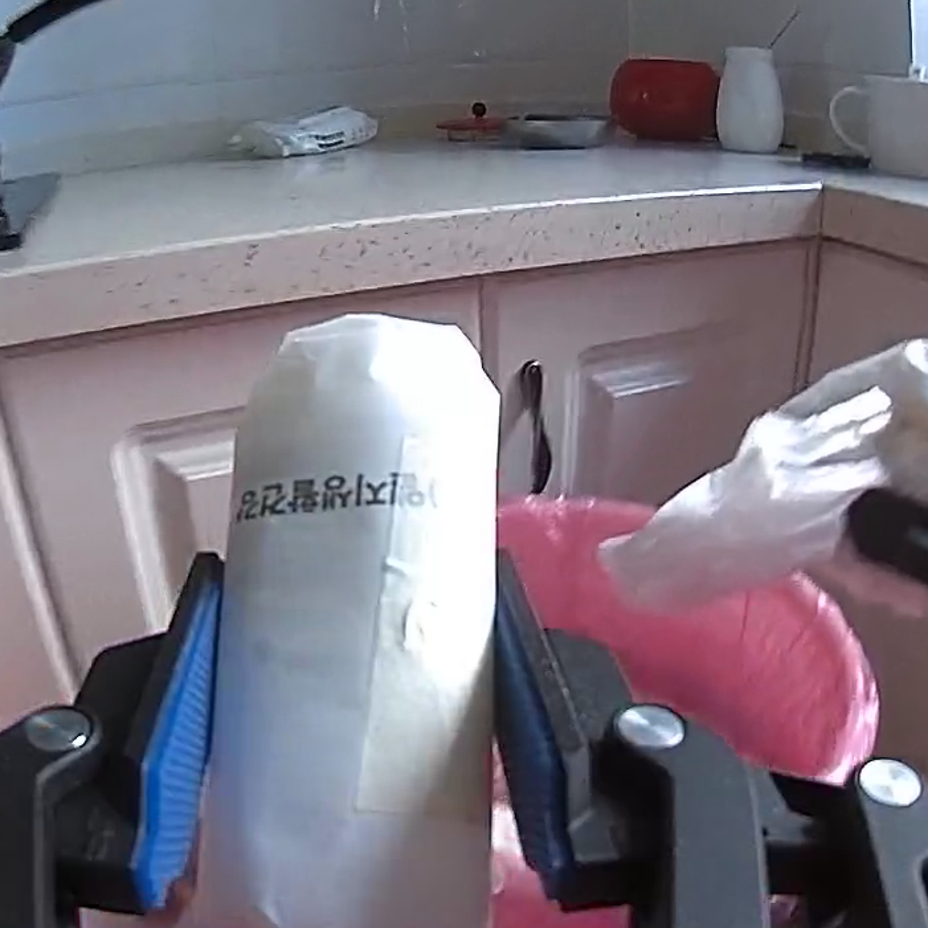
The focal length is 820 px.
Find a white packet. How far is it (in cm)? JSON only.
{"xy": [344, 810], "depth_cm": 9.0}
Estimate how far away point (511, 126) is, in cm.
81.2
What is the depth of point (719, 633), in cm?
35.5
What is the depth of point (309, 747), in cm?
9.4
